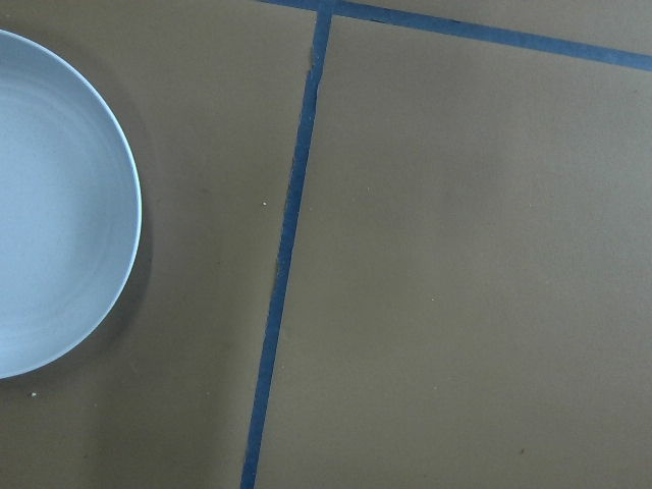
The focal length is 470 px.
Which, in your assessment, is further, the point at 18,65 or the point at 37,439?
the point at 37,439

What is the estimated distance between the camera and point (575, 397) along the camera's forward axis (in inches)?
13.52

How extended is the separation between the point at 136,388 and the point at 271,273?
0.420 feet

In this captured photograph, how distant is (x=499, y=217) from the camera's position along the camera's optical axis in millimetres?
334

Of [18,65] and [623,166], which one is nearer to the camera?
[18,65]

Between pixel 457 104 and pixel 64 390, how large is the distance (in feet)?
1.132

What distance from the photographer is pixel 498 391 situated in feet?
1.123

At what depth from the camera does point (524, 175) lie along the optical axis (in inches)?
13.06

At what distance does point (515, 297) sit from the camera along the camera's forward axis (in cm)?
33.8

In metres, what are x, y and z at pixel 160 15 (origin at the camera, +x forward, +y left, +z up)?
(0.320, 0.114, 0.155)

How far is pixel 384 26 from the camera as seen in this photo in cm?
32.3

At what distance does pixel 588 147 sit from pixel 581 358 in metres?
0.151

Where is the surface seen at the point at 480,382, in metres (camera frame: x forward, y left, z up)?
(0.342, -0.111, -0.101)

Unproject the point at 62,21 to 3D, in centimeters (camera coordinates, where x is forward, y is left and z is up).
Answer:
(32.0, 18.1, 15.1)

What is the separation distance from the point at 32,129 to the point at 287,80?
0.177m

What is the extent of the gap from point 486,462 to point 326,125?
0.270 metres

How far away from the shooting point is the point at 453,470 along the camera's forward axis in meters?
0.345

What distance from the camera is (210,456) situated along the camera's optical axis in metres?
0.342

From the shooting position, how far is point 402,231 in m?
0.333

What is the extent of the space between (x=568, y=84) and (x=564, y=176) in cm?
6.4

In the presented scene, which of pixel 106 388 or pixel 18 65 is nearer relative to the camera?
pixel 18 65
